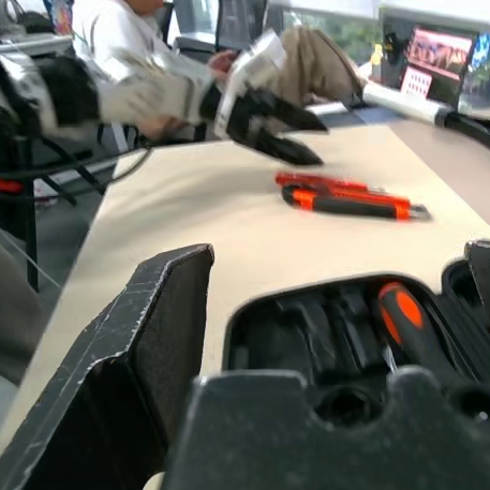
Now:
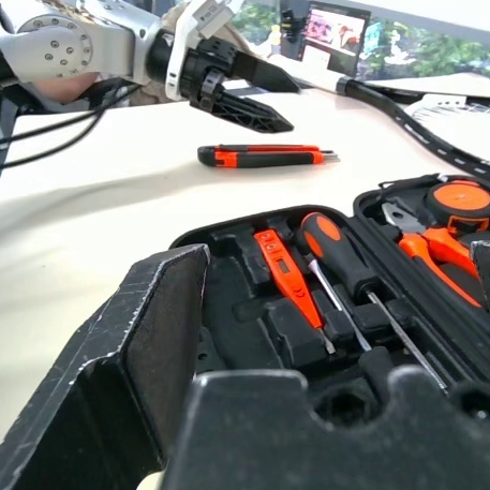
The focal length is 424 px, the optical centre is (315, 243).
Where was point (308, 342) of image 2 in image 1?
hidden
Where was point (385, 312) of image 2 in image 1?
hidden
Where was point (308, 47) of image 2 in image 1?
[409, 70]
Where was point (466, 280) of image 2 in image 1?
out of view
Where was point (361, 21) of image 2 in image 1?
[468, 42]
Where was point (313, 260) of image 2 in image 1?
[387, 346]
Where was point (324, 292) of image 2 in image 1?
hidden
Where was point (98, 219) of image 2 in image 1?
hidden
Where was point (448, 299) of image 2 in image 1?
out of view
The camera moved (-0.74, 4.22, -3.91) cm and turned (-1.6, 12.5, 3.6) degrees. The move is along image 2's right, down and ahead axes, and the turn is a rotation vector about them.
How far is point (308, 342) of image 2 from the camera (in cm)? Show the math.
In image 1: hidden, so can't triangulate
Estimated depth ≈ 23.6 cm
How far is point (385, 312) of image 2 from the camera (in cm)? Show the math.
In image 1: hidden, so can't triangulate
Estimated depth ≈ 26.0 cm
